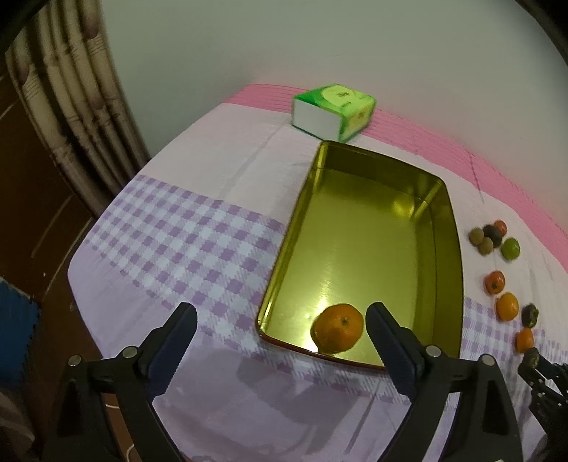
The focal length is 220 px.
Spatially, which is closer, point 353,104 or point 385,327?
point 385,327

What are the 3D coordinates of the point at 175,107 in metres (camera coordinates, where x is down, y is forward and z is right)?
(-0.459, 0.665, -0.397)

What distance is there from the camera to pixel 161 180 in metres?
0.287

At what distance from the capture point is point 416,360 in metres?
0.060

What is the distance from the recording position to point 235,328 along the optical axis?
0.602 feet

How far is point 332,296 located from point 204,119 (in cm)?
39.3

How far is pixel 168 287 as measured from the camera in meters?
0.202

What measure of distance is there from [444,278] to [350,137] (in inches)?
10.41

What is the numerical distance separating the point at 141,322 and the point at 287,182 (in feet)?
0.777

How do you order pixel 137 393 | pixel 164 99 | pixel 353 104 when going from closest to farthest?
pixel 137 393, pixel 353 104, pixel 164 99

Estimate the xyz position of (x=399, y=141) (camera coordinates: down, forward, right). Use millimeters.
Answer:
(-172, 363, 219)

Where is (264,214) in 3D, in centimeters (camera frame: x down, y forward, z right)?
(-1.8, 25.1, -2.2)

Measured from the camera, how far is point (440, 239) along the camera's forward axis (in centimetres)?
22.4

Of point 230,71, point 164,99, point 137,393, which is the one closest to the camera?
point 137,393

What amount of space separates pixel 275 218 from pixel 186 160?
0.598 ft

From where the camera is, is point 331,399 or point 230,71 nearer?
point 331,399

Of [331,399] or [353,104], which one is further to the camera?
[353,104]

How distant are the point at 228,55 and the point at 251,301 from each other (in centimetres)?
60.5

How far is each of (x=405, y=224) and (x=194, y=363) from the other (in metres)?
0.278

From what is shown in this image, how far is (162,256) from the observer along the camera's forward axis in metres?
0.221

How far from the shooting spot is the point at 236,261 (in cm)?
21.8

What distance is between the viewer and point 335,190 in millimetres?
275

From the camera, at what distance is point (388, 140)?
0.362m
